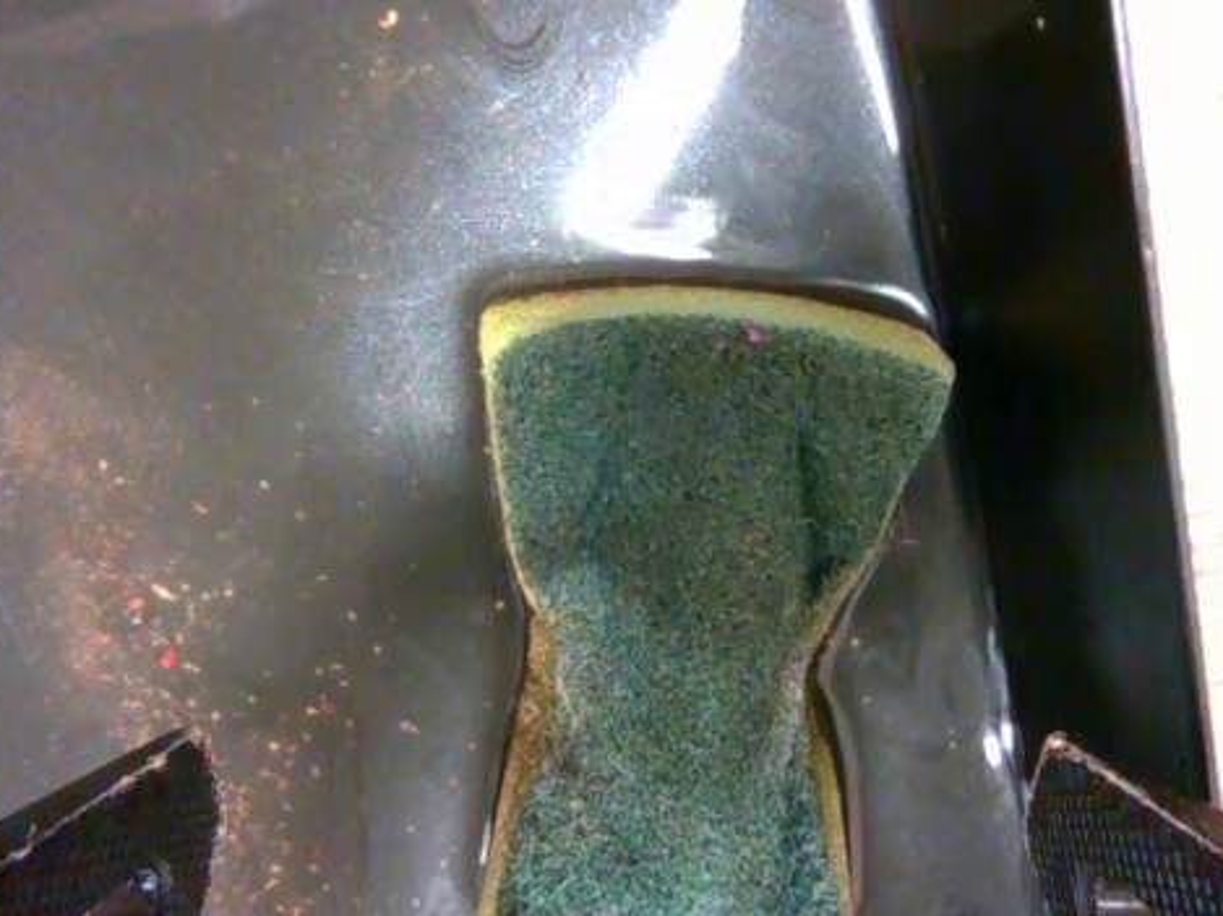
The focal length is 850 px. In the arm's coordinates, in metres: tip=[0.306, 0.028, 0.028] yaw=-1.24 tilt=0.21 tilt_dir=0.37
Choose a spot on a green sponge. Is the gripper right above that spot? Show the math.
Green sponge: pixel (694, 578)
Going straight down, the gripper lands at: (620, 715)
Offset right in the picture ≈ 0.009 m
Offset up in the picture ≈ 0.018 m
Picture right, in the arm's axes = (cos(yaw), sin(yaw)) = (cos(-1.24), sin(-1.24)) = (0.325, -0.946)
Picture up, in the arm's axes = (-sin(yaw), cos(yaw)) = (0.946, 0.325)
Move = offset right × picture right + offset up × picture up = 0.009 × (0.325, -0.946) + 0.018 × (0.946, 0.325) = (0.020, -0.003) m
Goal = tip + move = (0.306, 0.028) + (0.020, -0.003) = (0.326, 0.025) m
Distance to move = √(0.020² + (-0.003)²) = 0.02022 m
Lined up (within 0.02 m)? 0.02022 ≥ 0.02, so no
